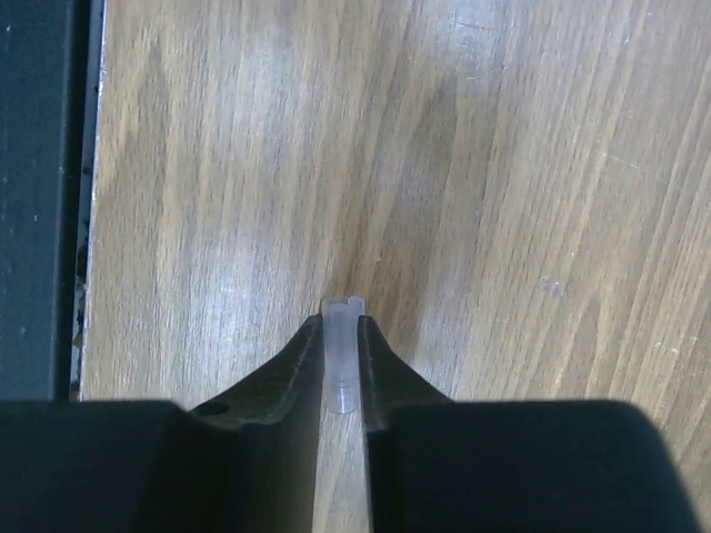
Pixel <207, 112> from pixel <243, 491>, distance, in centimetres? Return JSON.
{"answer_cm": 12.1}

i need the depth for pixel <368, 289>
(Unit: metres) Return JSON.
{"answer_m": 0.154}

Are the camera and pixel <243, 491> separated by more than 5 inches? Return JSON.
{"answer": false}

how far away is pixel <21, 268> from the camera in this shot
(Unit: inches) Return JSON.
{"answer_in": 6.0}

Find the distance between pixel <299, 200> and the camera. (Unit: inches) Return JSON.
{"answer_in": 5.8}

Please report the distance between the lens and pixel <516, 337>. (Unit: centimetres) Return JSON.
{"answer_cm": 15.8}

